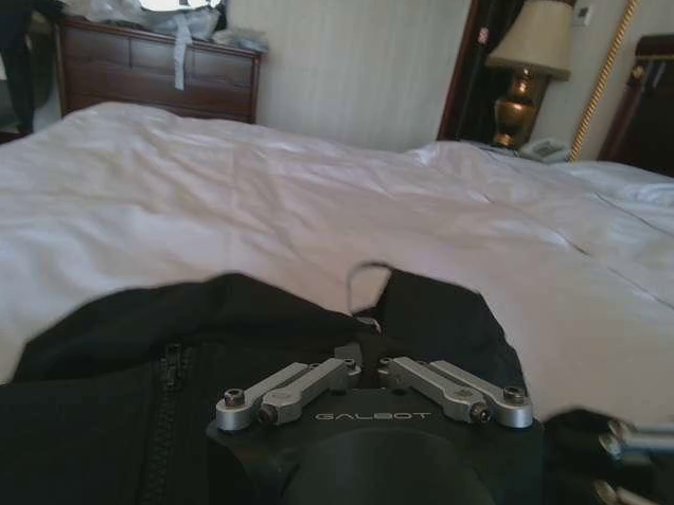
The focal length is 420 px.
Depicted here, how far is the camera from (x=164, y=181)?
28.16 inches

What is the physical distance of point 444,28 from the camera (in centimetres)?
332.4

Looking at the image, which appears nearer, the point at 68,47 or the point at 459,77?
the point at 68,47

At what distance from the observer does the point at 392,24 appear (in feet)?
10.608

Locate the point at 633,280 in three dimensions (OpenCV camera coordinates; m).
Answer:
(0.472, 0.044, 0.659)

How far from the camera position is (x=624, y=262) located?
0.690 meters

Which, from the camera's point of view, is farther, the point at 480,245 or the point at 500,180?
the point at 500,180

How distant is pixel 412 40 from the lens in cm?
331.4

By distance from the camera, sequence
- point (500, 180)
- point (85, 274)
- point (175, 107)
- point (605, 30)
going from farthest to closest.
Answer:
point (175, 107) → point (605, 30) → point (500, 180) → point (85, 274)

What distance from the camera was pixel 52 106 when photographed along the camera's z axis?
256.6cm

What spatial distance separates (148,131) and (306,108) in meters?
2.398

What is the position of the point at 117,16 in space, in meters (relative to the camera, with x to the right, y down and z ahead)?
(-1.292, -1.390, 2.457)

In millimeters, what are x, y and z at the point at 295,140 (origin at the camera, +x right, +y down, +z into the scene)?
(-133, -358, 1338)

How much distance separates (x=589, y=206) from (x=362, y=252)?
575mm

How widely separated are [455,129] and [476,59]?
21.76 inches

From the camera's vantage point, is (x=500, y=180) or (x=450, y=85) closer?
(x=500, y=180)

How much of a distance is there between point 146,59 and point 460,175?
219.3cm

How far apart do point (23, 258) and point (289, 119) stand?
3.136 m

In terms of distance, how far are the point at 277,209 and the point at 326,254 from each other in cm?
16.4

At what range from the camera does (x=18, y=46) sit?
2.119 m

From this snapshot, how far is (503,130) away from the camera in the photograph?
238.4 centimetres

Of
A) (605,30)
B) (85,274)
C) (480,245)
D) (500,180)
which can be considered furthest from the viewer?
(605,30)

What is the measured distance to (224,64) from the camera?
2659 mm
